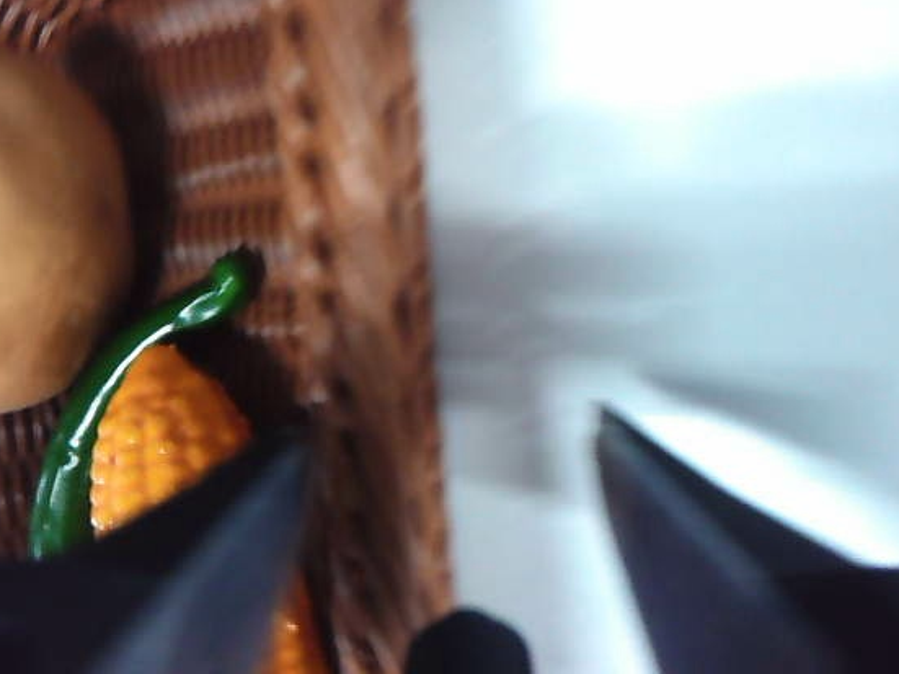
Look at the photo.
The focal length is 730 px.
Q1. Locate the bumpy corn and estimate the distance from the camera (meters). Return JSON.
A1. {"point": [168, 447], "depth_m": 0.16}

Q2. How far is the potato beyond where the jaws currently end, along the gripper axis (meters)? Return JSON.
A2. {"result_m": 0.05}

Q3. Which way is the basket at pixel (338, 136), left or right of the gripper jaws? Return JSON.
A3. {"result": "left"}

